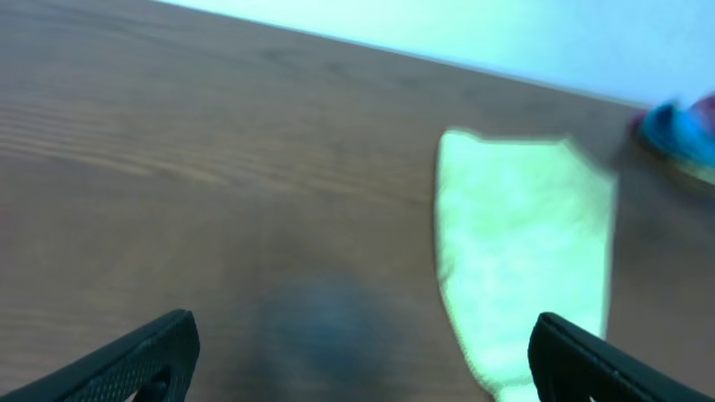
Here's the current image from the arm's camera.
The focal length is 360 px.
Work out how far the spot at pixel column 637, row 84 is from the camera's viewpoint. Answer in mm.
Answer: ~706 millimetres.
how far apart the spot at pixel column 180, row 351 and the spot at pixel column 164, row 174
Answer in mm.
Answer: ~253 millimetres.
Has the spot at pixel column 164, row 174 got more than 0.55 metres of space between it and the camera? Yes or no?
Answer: No.
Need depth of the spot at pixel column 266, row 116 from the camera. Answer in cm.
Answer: ~39.0 centimetres.
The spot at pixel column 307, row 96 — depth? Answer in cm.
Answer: ~43.7 centimetres.
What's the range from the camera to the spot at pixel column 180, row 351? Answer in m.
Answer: ~0.088 metres.
